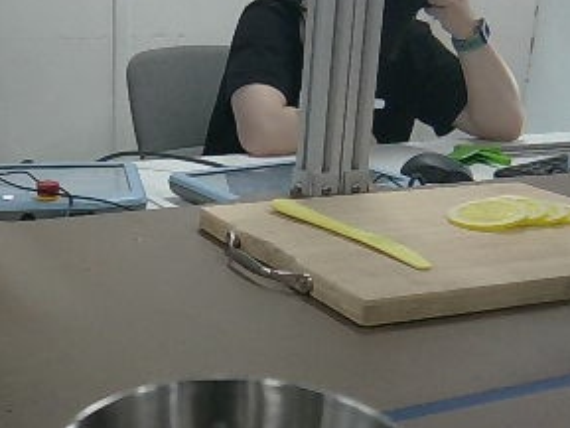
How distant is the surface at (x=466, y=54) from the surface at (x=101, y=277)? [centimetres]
approximately 127.5 centimetres
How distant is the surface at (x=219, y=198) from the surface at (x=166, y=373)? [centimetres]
approximately 72.4 centimetres
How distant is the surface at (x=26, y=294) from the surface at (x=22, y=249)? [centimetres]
approximately 10.1 centimetres
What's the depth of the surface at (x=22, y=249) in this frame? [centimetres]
approximately 66.6 centimetres
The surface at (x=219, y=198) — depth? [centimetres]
approximately 118.7 centimetres
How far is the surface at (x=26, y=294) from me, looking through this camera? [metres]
approximately 0.573 metres
